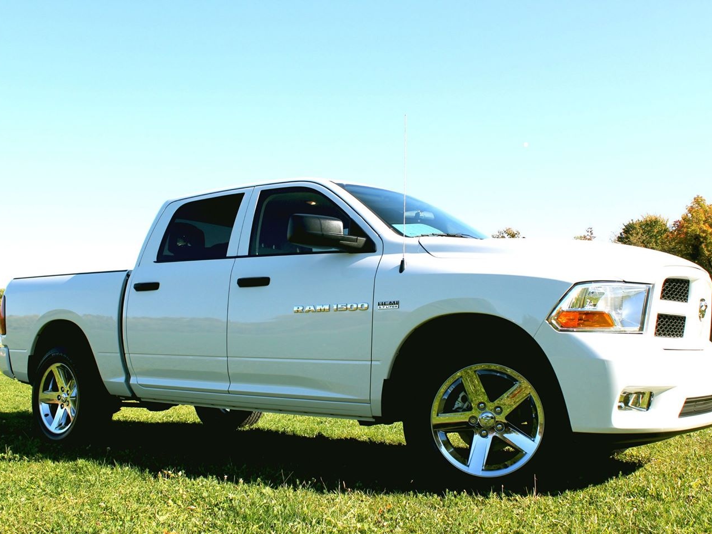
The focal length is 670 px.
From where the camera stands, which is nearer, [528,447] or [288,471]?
[528,447]

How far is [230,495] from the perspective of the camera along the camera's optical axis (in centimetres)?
382

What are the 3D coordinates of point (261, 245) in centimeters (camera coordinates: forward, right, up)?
(509, -72, 16)

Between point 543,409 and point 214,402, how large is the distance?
2592 millimetres

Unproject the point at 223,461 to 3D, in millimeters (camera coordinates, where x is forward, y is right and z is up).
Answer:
(5178, -1025, -1509)

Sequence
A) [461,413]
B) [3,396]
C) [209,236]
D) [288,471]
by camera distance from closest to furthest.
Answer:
[461,413] → [288,471] → [209,236] → [3,396]

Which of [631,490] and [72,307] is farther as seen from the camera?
[72,307]

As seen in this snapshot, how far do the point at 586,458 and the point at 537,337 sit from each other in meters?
1.55

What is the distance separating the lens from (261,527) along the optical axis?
10.8 ft

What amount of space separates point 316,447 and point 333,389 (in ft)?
5.46

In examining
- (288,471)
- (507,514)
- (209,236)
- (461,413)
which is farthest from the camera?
(209,236)

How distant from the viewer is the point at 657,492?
12.1 ft

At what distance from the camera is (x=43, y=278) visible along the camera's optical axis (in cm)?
658

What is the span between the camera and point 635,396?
3.55 m

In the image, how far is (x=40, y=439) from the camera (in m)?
6.24

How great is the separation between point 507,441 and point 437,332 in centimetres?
76

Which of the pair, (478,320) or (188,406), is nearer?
(478,320)

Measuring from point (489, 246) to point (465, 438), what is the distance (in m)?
1.28

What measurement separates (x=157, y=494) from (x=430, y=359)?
1828mm

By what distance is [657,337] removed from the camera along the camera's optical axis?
3678mm

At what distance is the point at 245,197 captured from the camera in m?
5.35

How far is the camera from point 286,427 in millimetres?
7302

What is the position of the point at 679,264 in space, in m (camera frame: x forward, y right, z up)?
(3.91, 1.90, 0.01)
